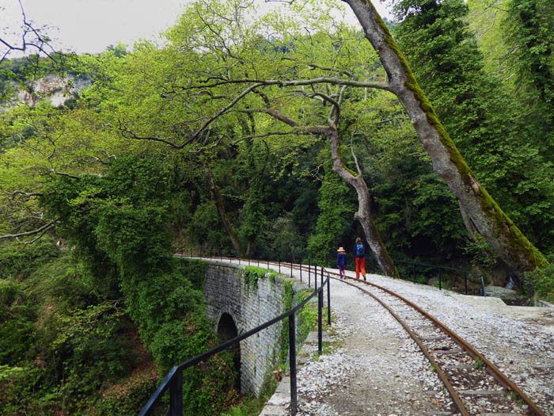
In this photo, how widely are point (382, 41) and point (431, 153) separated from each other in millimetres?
3890

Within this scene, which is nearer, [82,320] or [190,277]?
[82,320]

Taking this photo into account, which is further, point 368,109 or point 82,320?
point 368,109

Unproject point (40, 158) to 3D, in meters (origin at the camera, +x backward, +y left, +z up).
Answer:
(-15.28, 11.67, 2.46)

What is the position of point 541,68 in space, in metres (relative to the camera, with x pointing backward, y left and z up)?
(-11.20, -9.59, 5.04)

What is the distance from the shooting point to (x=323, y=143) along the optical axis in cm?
2417

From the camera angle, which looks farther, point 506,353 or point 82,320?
point 82,320

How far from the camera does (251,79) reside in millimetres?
10859

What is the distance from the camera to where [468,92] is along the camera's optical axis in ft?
40.3

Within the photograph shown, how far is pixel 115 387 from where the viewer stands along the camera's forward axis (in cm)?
1384

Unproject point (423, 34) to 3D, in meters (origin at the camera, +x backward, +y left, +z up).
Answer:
(-12.89, -6.12, 7.22)

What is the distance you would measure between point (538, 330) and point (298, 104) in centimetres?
1442

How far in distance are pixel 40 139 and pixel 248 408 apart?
1727cm

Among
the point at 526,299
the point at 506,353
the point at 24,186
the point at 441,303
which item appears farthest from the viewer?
the point at 24,186

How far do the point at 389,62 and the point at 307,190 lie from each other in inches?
559

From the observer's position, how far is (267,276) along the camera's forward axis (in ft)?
40.8

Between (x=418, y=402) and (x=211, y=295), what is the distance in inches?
627

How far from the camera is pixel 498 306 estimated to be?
7.34m

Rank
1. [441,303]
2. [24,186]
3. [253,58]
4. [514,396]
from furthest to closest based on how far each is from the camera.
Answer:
[24,186], [253,58], [441,303], [514,396]

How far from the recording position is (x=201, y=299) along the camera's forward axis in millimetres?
13344

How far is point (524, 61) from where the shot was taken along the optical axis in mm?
11195

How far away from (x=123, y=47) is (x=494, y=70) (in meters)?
33.3

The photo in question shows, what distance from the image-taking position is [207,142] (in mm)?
20797
